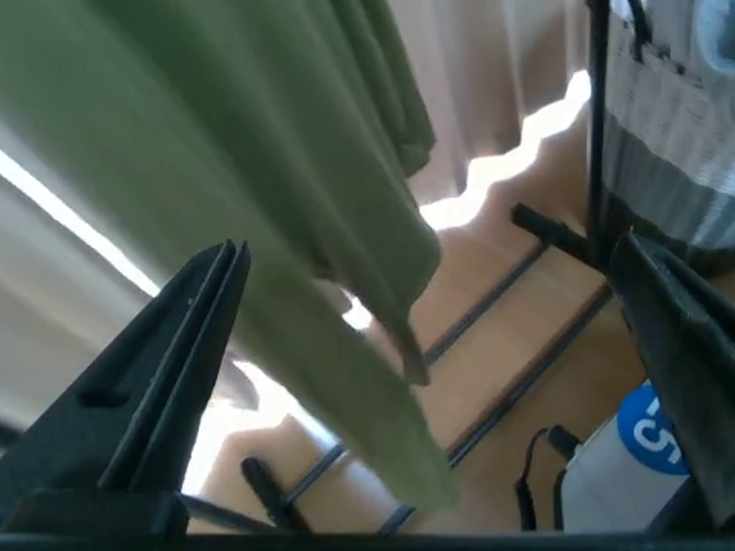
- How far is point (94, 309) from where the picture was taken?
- Approx. 71.1 cm.
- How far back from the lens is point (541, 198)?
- Approx. 103.6 cm.
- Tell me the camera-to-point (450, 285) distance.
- Approx. 99.9 cm.
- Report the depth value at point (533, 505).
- Approx. 73.3 cm.
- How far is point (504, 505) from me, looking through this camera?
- Approx. 74.9 cm.
